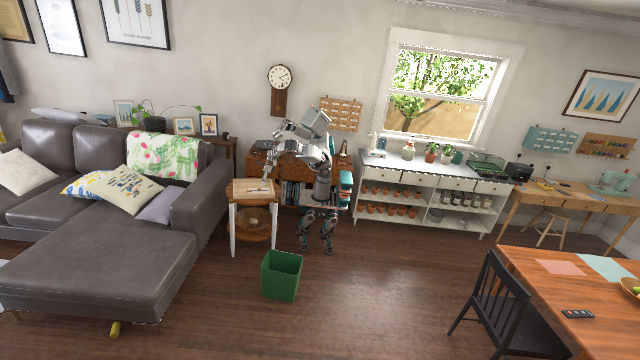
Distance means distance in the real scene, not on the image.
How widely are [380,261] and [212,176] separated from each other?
1.910 m

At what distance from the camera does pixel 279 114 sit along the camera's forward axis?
3144 mm

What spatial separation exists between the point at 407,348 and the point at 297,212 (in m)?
1.907

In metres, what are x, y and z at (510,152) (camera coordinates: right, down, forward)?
(2.369, -0.342, 3.365)

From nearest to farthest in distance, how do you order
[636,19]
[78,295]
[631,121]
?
1. [78,295]
2. [636,19]
3. [631,121]

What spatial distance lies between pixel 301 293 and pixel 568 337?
2.275 meters

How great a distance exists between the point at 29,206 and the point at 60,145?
72.6cm

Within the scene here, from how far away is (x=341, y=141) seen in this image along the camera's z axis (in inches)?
131.74

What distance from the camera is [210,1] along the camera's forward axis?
2.725 m

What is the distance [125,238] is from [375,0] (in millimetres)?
3083

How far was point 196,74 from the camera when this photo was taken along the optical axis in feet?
9.957

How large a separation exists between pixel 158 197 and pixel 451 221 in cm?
326.9

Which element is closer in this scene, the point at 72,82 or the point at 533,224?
the point at 72,82

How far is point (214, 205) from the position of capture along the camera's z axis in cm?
261.1

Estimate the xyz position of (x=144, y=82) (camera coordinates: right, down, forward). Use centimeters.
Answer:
(-200.0, -111.1, 308.4)

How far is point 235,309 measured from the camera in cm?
212.5

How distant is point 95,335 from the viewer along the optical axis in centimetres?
182.4

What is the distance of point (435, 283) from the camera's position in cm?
263.9

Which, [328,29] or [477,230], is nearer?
[328,29]

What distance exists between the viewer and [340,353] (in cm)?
191.9

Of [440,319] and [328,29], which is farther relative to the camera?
[328,29]

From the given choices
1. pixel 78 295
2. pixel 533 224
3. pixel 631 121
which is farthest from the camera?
pixel 533 224

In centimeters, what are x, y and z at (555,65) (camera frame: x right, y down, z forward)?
(254.1, -123.6, 292.0)
